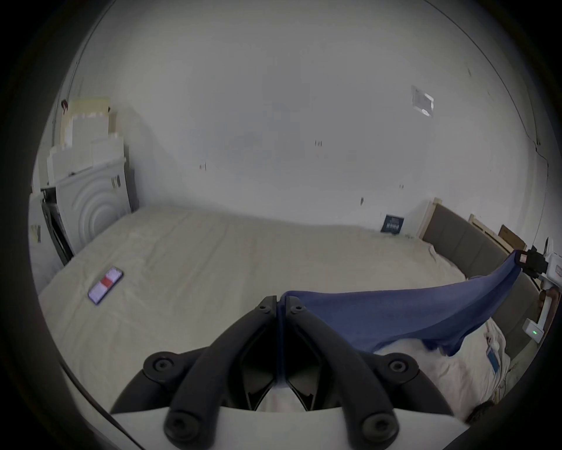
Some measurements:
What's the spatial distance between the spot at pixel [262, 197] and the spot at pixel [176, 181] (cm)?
58.7 centimetres or so.
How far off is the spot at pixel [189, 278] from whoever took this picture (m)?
I'd estimate 0.458 metres.
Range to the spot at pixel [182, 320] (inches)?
Close to 12.9 inches.
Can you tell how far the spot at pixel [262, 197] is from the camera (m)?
I'd estimate 0.956 metres.
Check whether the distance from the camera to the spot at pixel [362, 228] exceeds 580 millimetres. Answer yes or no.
Yes.
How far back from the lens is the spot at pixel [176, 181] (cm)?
That's 91.5 centimetres.
